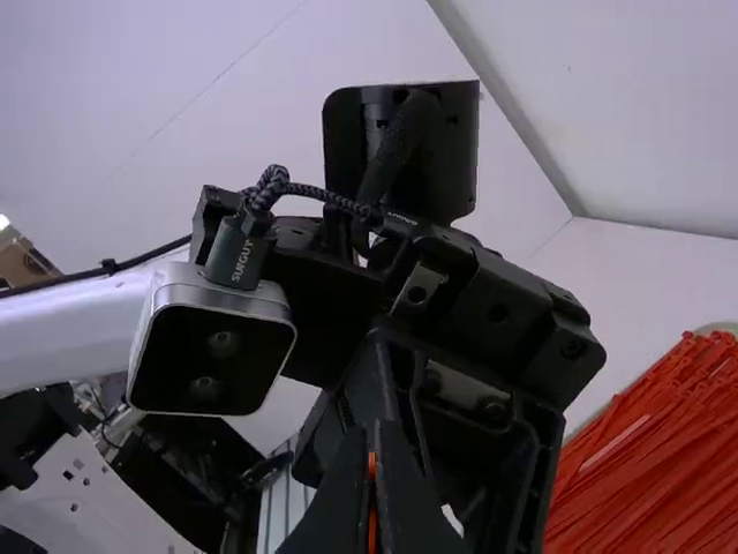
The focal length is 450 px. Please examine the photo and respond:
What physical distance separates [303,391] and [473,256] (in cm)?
78.8

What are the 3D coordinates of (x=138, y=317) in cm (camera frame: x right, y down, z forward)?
(-11.9, 1.8, 23.2)

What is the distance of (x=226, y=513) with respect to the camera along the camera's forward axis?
80.98 inches

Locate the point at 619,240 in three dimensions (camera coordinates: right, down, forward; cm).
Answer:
(40.6, -6.8, 73.2)

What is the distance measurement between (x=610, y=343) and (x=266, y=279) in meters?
0.551

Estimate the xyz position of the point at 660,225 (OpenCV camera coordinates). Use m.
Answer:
(0.466, -0.091, 0.722)

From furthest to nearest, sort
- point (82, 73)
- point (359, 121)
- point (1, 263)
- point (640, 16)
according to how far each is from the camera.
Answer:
point (1, 263), point (82, 73), point (640, 16), point (359, 121)

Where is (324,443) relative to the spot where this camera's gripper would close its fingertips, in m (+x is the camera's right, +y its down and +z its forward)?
(-0.015, 0.016, 0.048)

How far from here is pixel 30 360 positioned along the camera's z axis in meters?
0.249

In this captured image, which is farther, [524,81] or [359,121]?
[524,81]

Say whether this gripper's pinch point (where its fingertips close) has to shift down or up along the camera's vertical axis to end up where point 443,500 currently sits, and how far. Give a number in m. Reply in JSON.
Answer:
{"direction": "down", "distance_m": 0.032}

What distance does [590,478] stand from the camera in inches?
17.51

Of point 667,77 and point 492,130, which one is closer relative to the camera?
point 667,77

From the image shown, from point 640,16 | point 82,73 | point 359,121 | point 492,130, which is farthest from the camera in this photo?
point 492,130

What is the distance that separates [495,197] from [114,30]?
691 millimetres

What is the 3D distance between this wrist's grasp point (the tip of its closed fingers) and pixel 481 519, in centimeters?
5.2

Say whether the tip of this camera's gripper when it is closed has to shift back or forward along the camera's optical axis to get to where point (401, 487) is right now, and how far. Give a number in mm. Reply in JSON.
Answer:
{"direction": "back", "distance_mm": 29}

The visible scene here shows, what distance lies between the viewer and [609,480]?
0.430m

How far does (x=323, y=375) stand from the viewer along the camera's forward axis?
170 mm

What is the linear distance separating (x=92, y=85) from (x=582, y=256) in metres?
0.842

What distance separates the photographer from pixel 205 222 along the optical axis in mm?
143

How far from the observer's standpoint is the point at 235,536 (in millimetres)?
2064

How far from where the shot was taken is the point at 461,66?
79.4 cm

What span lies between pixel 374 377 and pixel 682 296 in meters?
0.579

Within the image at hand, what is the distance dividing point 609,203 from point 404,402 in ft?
2.679

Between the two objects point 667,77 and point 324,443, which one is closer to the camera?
point 324,443

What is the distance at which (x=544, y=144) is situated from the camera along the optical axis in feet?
2.775
